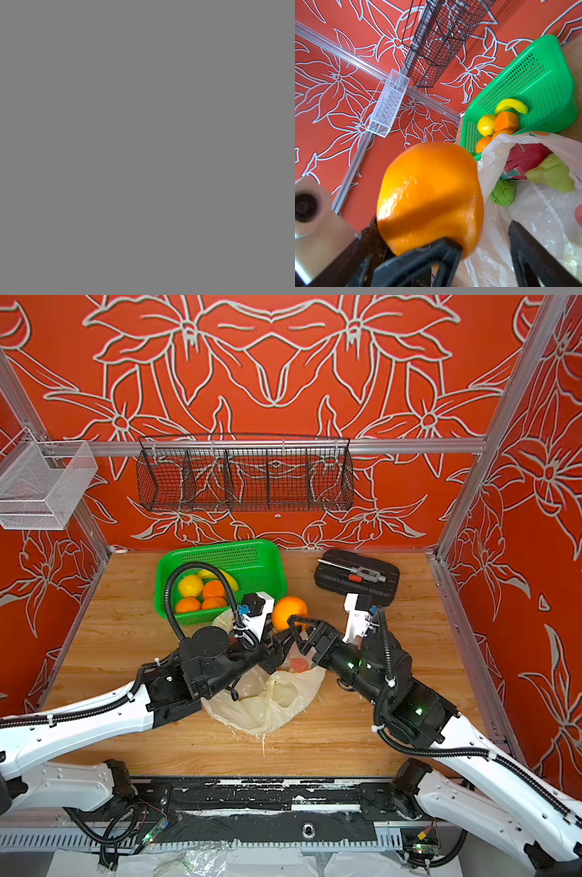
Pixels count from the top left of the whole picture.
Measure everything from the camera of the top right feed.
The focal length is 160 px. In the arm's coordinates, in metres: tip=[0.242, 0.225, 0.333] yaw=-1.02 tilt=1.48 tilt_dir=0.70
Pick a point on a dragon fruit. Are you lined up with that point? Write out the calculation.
Dragon fruit: at (525, 156)
Spot straight below the gripper: (442, 230)
Gap right in the picture: about -0.037 m (measured in the arm's xy plane; from this camera angle, the point appears right of the landing spot)
Gap up in the picture: about 0.216 m
Picture right, in the arm's axes = (cos(yaw), sin(yaw)) = (cos(-1.02), sin(-1.02)) = (0.523, -0.852)
Picture up, in the arm's axes = (-sin(yaw), cos(yaw)) = (0.852, 0.523)
Move = gap right * picture right + gap up * picture up = -0.037 * (0.523, -0.852) + 0.216 * (0.852, 0.523) = (0.165, 0.144) m
New position = tip + move = (0.242, 0.225) + (0.165, 0.144) = (0.407, 0.369) m
Distance to move = sqrt(0.165^2 + 0.144^2) = 0.219 m
Lined up (within 0.02 m)? 0.219 >= 0.02, so no
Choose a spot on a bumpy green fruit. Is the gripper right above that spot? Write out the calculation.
Bumpy green fruit: at (503, 193)
Spot straight below the gripper: (442, 230)
Gap right in the picture: about -0.142 m (measured in the arm's xy plane; from this camera angle, the point appears right of the landing spot)
Gap up in the picture: about 0.204 m
Picture right, in the arm's axes = (cos(yaw), sin(yaw)) = (cos(-1.02), sin(-1.02)) = (0.523, -0.852)
Picture up, in the arm's axes = (-sin(yaw), cos(yaw)) = (0.852, 0.523)
Move = gap right * picture right + gap up * picture up = -0.142 * (0.523, -0.852) + 0.204 * (0.852, 0.523) = (0.100, 0.228) m
New position = tip + move = (0.242, 0.225) + (0.100, 0.228) = (0.342, 0.453) m
Distance to move = sqrt(0.100^2 + 0.228^2) = 0.249 m
Lined up (within 0.02 m)? 0.249 >= 0.02, so no
